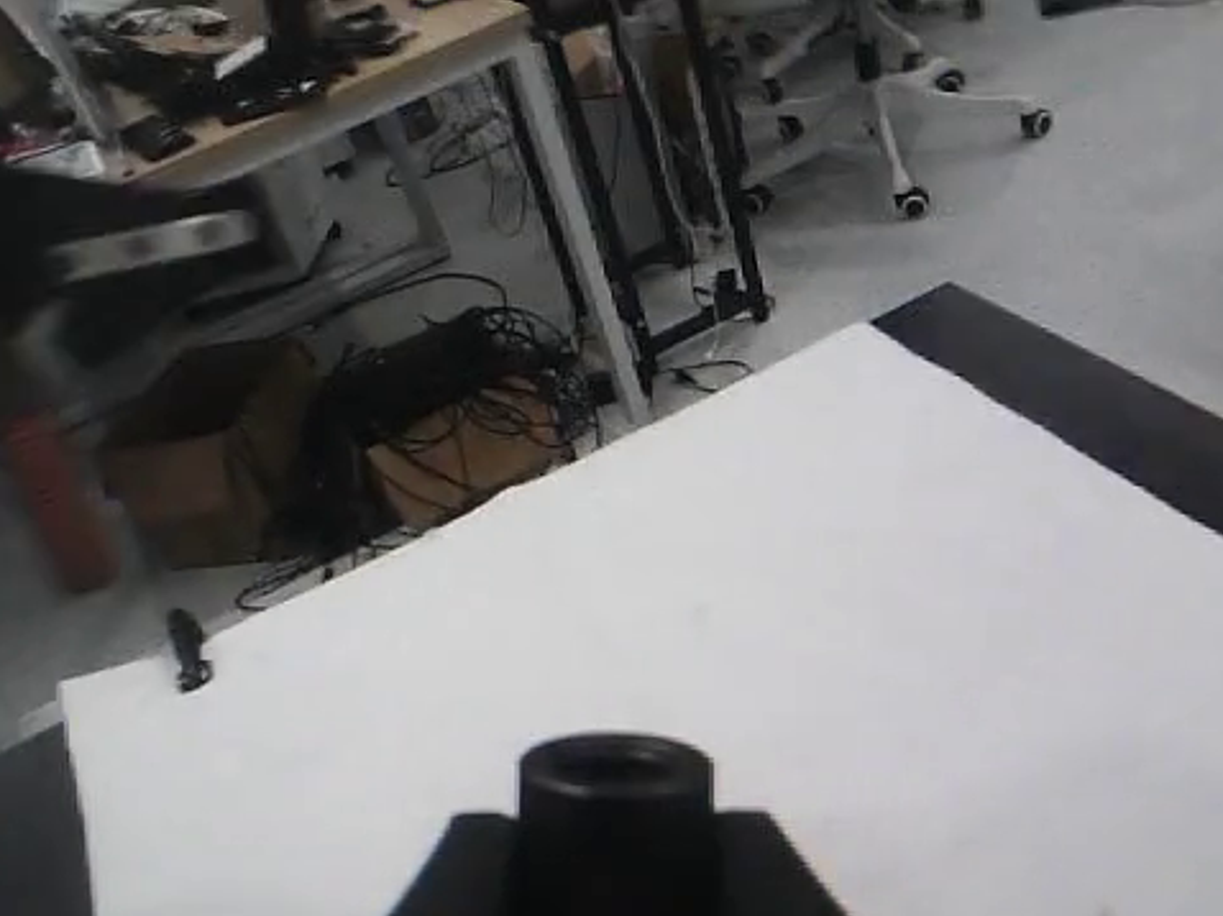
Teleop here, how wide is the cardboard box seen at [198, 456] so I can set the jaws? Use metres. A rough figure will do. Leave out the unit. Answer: 0.3
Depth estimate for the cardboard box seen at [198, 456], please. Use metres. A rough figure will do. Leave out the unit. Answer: 2.0
